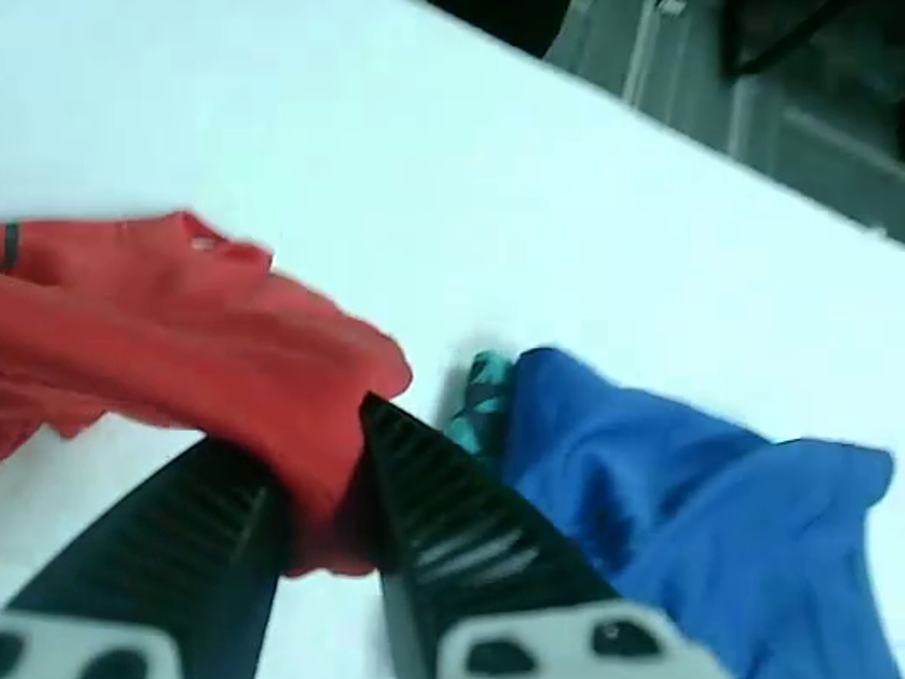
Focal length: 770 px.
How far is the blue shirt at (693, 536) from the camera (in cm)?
30.1
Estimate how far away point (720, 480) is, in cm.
28.5
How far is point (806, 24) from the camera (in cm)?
136.6
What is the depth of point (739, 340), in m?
0.385
